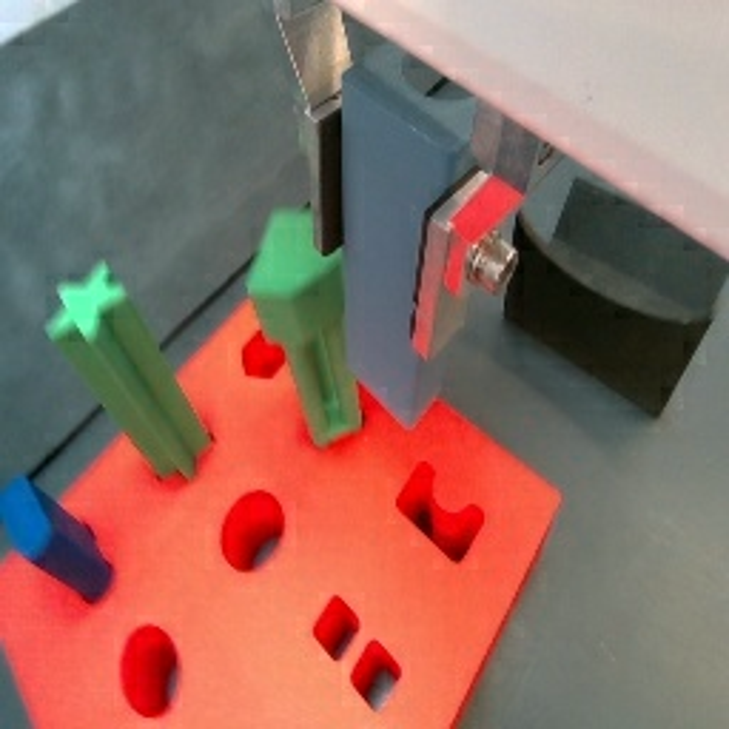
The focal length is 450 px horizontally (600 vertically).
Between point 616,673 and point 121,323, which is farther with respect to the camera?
point 616,673

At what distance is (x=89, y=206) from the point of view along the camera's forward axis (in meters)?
0.361

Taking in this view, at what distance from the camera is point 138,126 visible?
378 mm

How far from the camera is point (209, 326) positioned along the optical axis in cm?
39.5

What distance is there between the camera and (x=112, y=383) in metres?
0.212

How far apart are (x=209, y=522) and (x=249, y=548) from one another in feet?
0.120

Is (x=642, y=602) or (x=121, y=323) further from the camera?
(x=642, y=602)

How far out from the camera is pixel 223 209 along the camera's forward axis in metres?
0.409

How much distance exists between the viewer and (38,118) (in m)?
0.347

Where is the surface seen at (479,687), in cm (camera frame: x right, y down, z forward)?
(6.7, 12.9, 23.8)

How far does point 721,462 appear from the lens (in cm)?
27.6

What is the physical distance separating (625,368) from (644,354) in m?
0.018

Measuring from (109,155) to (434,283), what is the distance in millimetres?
350

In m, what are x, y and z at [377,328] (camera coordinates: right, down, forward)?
(0.008, -0.011, 0.170)

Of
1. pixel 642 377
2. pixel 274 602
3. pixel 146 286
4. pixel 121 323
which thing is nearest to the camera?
pixel 121 323

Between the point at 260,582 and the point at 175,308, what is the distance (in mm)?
227

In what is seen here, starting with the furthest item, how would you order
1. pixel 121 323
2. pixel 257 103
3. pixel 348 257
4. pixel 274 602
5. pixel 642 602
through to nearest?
1. pixel 257 103
2. pixel 642 602
3. pixel 274 602
4. pixel 121 323
5. pixel 348 257

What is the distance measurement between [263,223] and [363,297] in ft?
0.939

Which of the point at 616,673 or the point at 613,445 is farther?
the point at 613,445

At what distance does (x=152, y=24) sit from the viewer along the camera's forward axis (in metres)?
0.384

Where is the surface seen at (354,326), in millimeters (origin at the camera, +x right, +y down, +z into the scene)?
(-1, -12, 179)

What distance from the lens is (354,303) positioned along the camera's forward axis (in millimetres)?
172

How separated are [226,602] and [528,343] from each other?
0.250m
